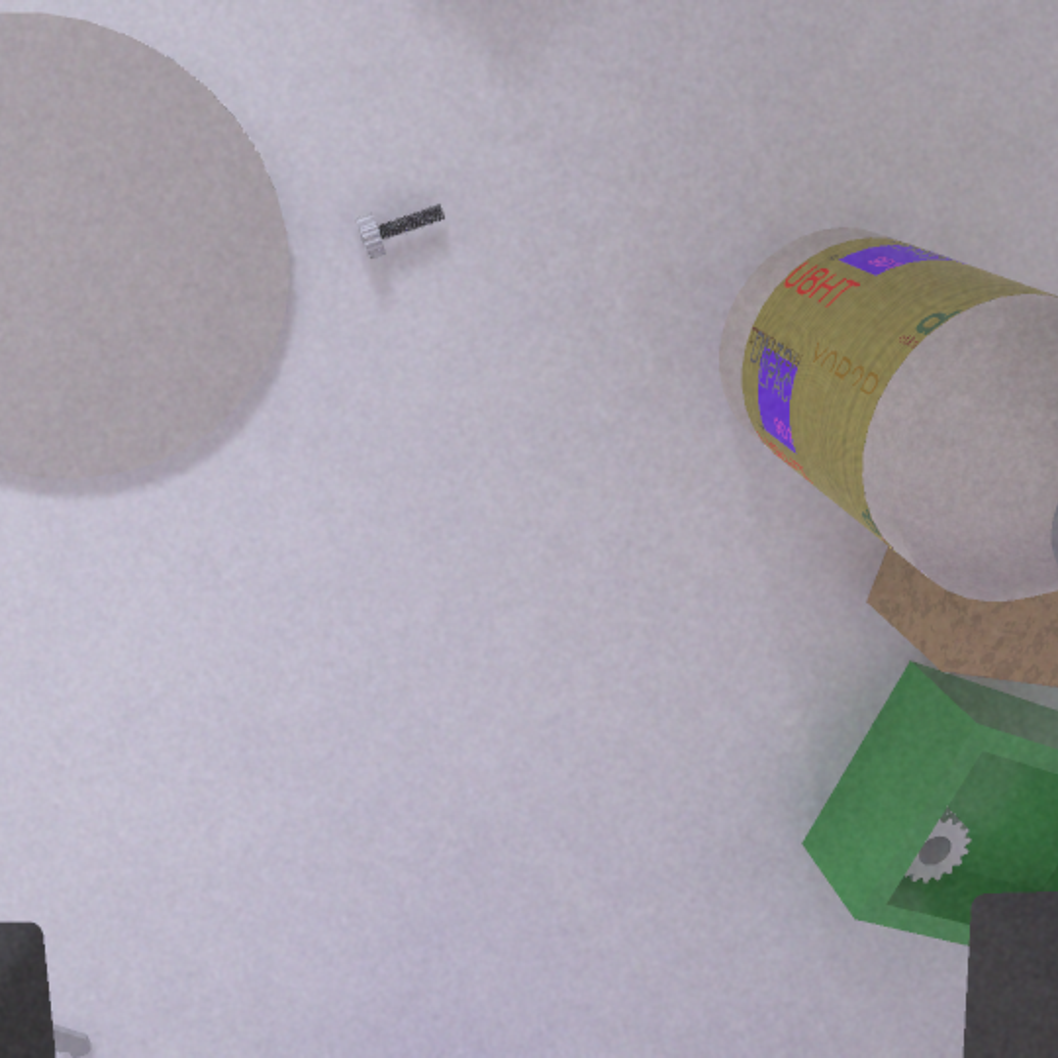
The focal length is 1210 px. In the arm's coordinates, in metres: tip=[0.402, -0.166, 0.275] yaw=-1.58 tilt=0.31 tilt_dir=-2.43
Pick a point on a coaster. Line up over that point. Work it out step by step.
Coaster: pixel (46, 245)
Spot straight below the gripper: (327, 389)
Offset right in the picture ≈ -0.056 m
Offset up in the picture ≈ 0.038 m
Picture right, in the arm's axes = (cos(yaw), sin(yaw)) = (cos(-1.58), sin(-1.58)) = (-0.009, -1.000)
Picture up, in the arm's axes = (-sin(yaw), cos(yaw)) = (1.000, -0.009)
Move = offset right × picture right + offset up × picture up = -0.056 × (-0.009, -1.000) + 0.038 × (1.000, -0.009) = (0.039, 0.056) m
New position = tip + move = (0.402, -0.166) + (0.039, 0.056) = (0.441, -0.110) m
Length of the move = √(0.039² + 0.056²) = 0.068 m
Lined up before moving (within 0.02 m)? 0.068 ≥ 0.02, so no
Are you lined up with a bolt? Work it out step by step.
Bolt: pixel (394, 228)
Spot straight below the gripper: (327, 389)
Offset right in the picture ≈ 0.018 m
Offset up in the picture ≈ 0.038 m
Picture right, in the arm's axes = (cos(yaw), sin(yaw)) = (cos(-1.58), sin(-1.58)) = (-0.009, -1.000)
Picture up, in the arm's axes = (-sin(yaw), cos(yaw)) = (1.000, -0.009)
Move = offset right × picture right + offset up × picture up = 0.018 × (-0.009, -1.000) + 0.038 × (1.000, -0.009) = (0.038, -0.018) m
New position = tip + move = (0.402, -0.166) + (0.038, -0.018) = (0.440, -0.184) m
Length of the move = √(0.038² + (-0.018)²) = 0.042 m
Lined up (within 0.02 m)? 0.042 ≥ 0.02, so no
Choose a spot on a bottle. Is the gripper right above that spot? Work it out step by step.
Bottle: pixel (978, 426)
Spot straight below the gripper: (327, 389)
Offset right in the picture ≈ 0.110 m
Offset up in the picture ≈ 0.013 m (measured in the arm's xy plane; from this camera angle, the point appears below the landing spot)
Picture right, in the arm's axes = (cos(yaw), sin(yaw)) = (cos(-1.58), sin(-1.58)) = (-0.009, -1.000)
Picture up, in the arm's axes = (-sin(yaw), cos(yaw)) = (1.000, -0.009)
Move = offset right × picture right + offset up × picture up = 0.110 × (-0.009, -1.000) + 0.013 × (1.000, -0.009) = (0.012, -0.110) m
New position = tip + move = (0.402, -0.166) + (0.012, -0.110) = (0.414, -0.276) m
Length of the move = √(0.012² + (-0.110)²) = 0.111 m
Lined up (within 0.02 m)? 0.111 ≥ 0.02, so no
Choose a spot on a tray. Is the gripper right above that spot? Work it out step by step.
Tray: pixel (1006, 812)
Spot straight below the gripper: (327, 389)
Offset right in the picture ≈ 0.206 m
Offset up in the picture ≈ -0.161 m
Picture right, in the arm's axes = (cos(yaw), sin(yaw)) = (cos(-1.58), sin(-1.58)) = (-0.009, -1.000)
Picture up, in the arm's axes = (-sin(yaw), cos(yaw)) = (1.000, -0.009)
Move = offset right × picture right + offset up × picture up = 0.206 × (-0.009, -1.000) + (-0.161) × (1.000, -0.009) = (-0.163, -0.205) m
New position = tip + move = (0.402, -0.166) + (-0.163, -0.205) = (0.239, -0.371) m
Length of the move = √((-0.163)² + (-0.205)²) = 0.262 m
Lined up (within 0.02 m)? 0.262 ≥ 0.02, so no
